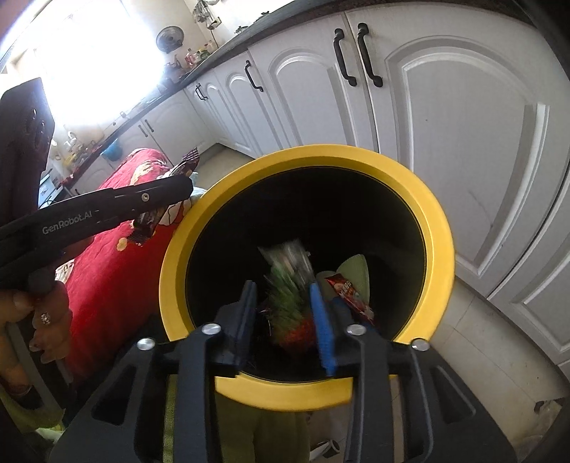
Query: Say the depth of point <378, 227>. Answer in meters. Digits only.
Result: 0.25
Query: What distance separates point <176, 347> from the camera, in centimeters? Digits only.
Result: 7
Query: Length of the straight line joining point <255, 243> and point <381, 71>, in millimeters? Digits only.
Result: 362
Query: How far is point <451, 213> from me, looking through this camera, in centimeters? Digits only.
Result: 35
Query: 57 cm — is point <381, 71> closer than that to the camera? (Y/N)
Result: Y
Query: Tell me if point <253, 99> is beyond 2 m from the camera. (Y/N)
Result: N
